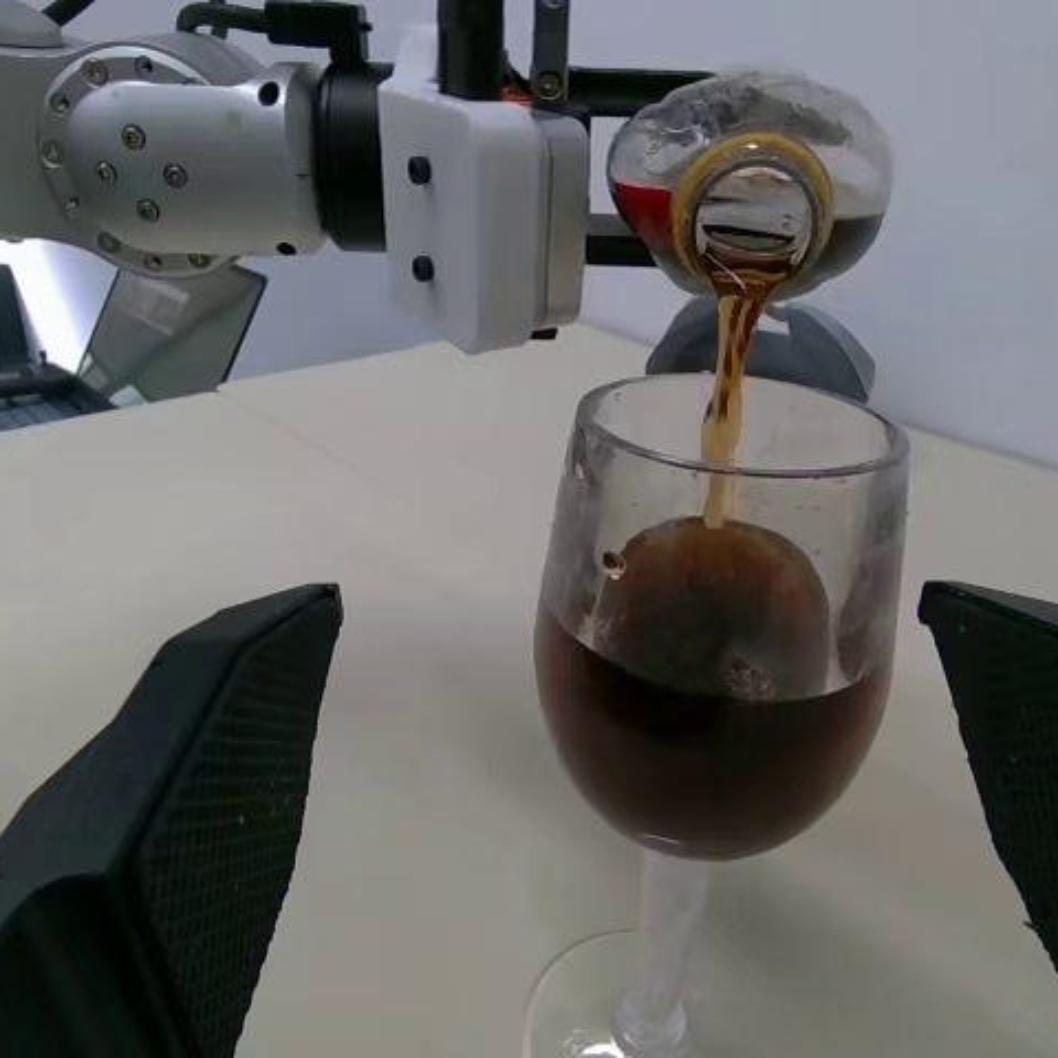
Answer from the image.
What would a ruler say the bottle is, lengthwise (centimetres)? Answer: 5.7 centimeters
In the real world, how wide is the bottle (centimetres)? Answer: 3.7 centimeters
